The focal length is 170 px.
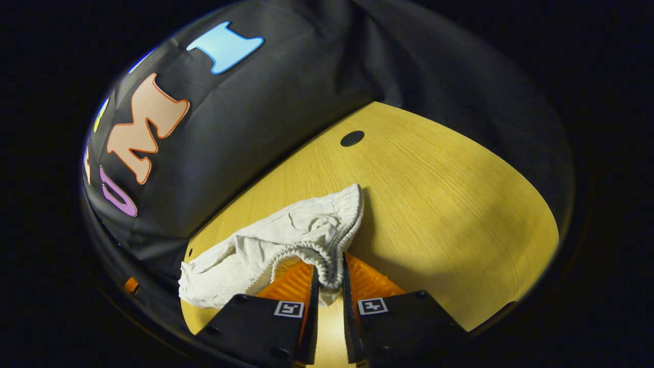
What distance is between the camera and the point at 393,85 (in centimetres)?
36.2

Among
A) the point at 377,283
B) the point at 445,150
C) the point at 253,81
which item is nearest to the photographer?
the point at 377,283

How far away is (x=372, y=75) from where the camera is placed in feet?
1.125

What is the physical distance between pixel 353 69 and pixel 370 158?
0.309 m

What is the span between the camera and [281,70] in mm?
284

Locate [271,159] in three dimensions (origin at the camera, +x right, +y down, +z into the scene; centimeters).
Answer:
(-16.1, -9.2, 44.3)

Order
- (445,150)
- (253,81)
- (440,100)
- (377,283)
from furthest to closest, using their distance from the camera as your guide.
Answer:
(440,100) > (253,81) > (445,150) > (377,283)

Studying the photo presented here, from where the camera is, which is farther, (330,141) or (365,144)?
(330,141)

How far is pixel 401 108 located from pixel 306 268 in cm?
53.2

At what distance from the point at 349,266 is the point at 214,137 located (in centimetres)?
45.8

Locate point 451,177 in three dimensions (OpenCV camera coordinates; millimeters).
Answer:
(150, -15, 157)

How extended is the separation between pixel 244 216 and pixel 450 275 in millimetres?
416

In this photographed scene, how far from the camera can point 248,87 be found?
0.959 ft

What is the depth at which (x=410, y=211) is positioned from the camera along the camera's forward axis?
0.165 metres

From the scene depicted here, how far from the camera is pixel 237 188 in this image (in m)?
0.472

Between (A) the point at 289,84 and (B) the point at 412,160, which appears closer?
(B) the point at 412,160

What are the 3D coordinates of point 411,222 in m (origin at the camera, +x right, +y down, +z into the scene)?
(0.090, 0.041, 0.156)

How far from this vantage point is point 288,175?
0.370 meters

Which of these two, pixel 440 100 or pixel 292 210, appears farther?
pixel 440 100

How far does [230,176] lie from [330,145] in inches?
12.61

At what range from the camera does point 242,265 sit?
22.3 cm

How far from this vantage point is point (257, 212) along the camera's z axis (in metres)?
0.341

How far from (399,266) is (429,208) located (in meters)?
0.076
